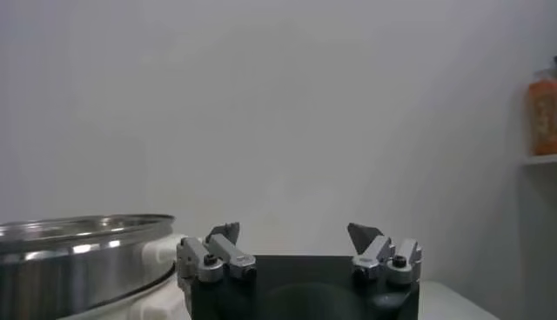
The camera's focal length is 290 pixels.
Depth of the point at (206, 210) minus depth of the point at (466, 302)?
Answer:
14.1 centimeters
Range to the point at (476, 177)?
Answer:
71.4 centimeters
Work out how far the point at (271, 214) is from the point at (474, 222).
Answer:
51.1 centimeters
how far away is the point at (311, 114) from the camera in this shot
Answer:
72.4 centimeters
